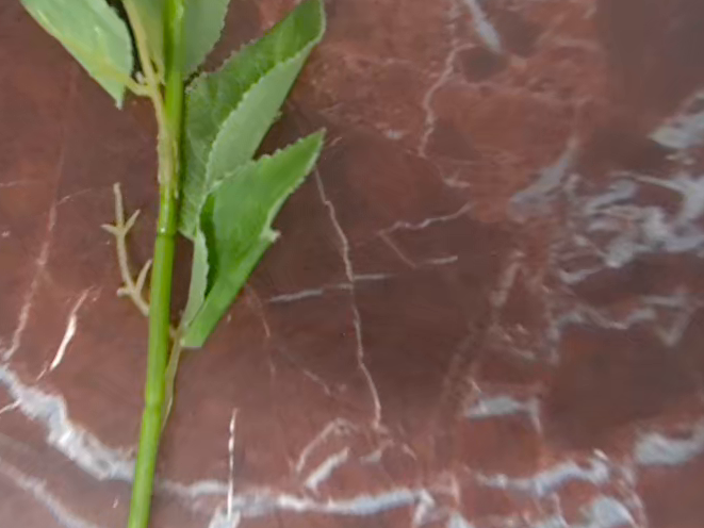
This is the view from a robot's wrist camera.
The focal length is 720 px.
Say the depth of the spot at pixel (x=492, y=31).
18.7 centimeters.
How much distance separates the camera from the spot at pixel (x=278, y=76)?
15.6 centimeters.
How much distance separates the camera from the spot at pixel (x=98, y=292)?
17.2 centimeters.
Could you estimate how far the spot at pixel (x=341, y=204) is from the camera?
18.1 centimeters.
Not the pixel distance, the real one: how far is the spot at pixel (x=611, y=228) from the spot at pixel (x=95, y=424)?
12.8 centimeters.
depth from camera for the spot at pixel (x=275, y=380)
17.7 centimeters.
Estimate depth: the spot at pixel (x=95, y=424).
17.1 centimeters.
Give me the depth of the spot at pixel (x=611, y=228).
18.8 centimeters.
